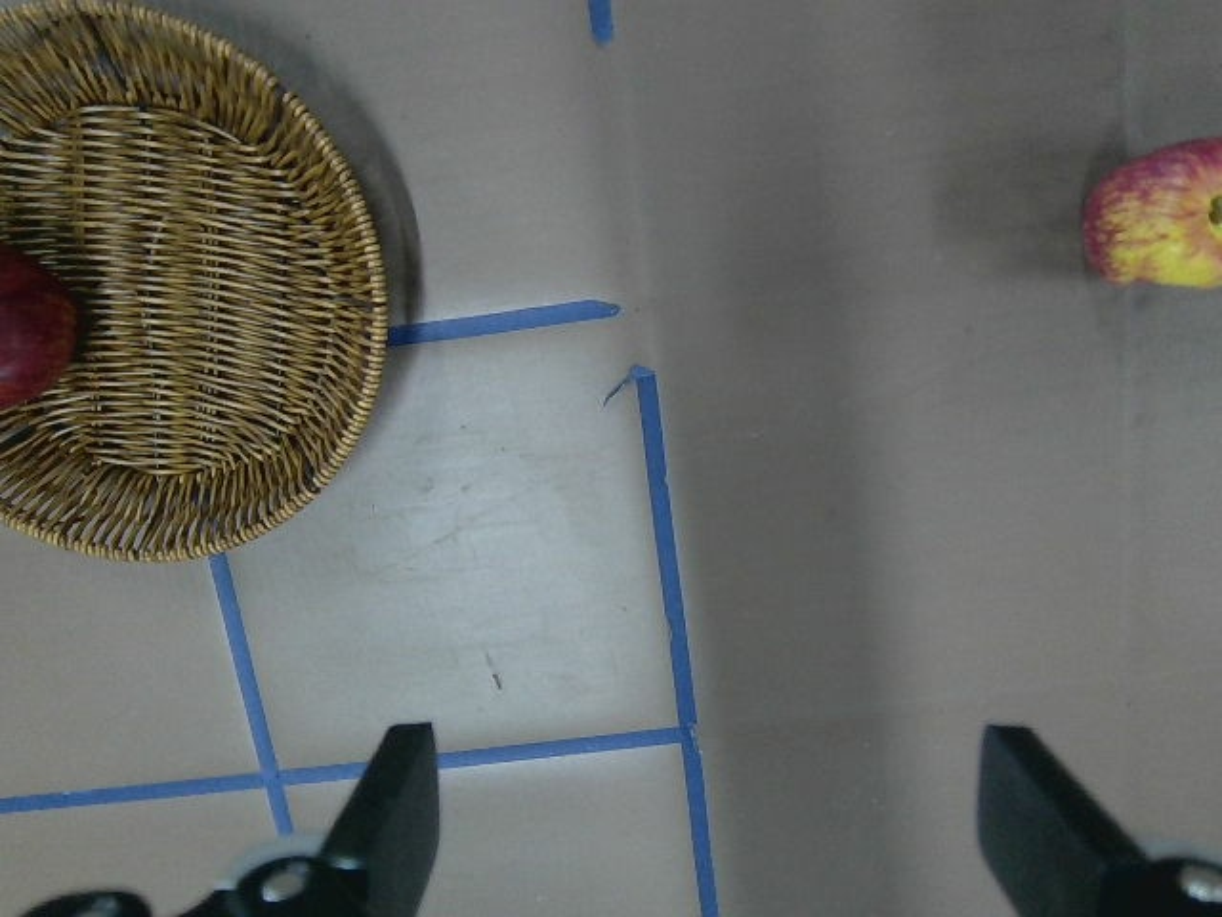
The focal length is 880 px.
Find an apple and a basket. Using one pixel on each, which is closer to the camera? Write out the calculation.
Apple: at (1152, 218), depth ≈ 36.7 cm
Basket: at (201, 218), depth ≈ 41.7 cm
Depths: 36.7 < 41.7
Closer to the camera: apple
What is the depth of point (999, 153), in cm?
41.6
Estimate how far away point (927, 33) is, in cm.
40.4
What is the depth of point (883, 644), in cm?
47.2
